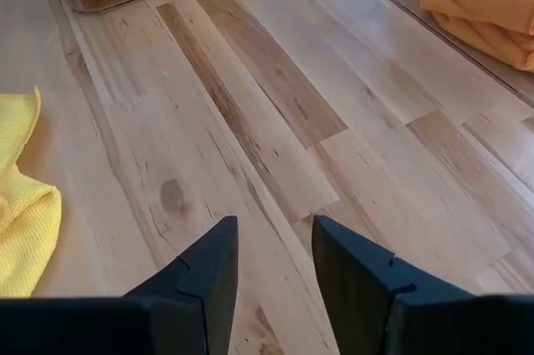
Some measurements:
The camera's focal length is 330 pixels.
Input: Scanning the photo from its left edge to its right, does the centre come before or after the orange microfiber towel seen at (509, 22)?
Output: before
Input: Pushing it away from the image centre, which direction does the orange microfiber towel seen at (509, 22) go: right or left?
Output: right
